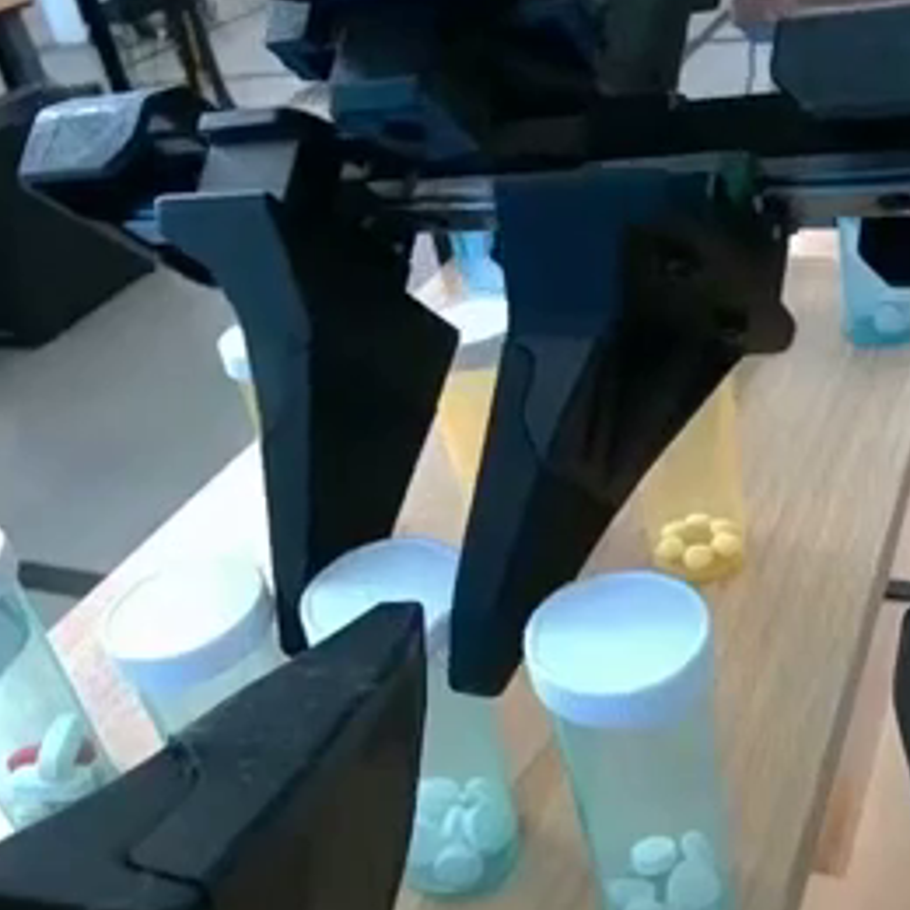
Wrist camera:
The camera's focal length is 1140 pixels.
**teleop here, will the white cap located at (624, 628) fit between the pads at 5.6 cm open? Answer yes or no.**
Yes

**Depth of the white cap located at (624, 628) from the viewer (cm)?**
15.8 cm or so.

